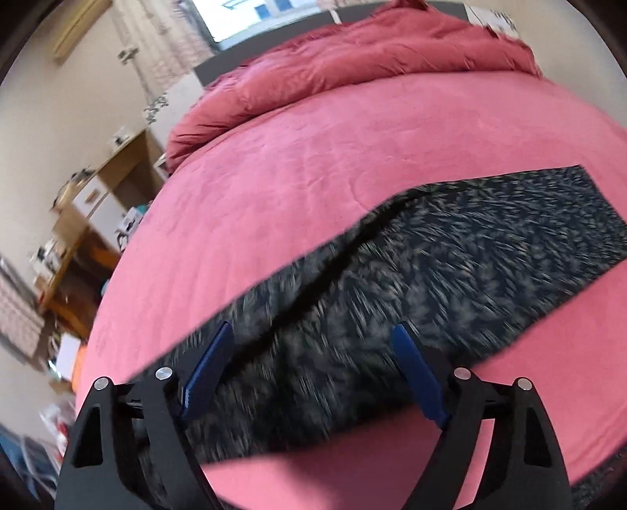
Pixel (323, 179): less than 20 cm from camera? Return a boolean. False
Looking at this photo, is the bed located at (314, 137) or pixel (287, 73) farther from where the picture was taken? Pixel (287, 73).
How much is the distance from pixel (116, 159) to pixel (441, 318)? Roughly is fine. 205 cm.
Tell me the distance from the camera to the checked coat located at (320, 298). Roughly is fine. No checked coat visible.
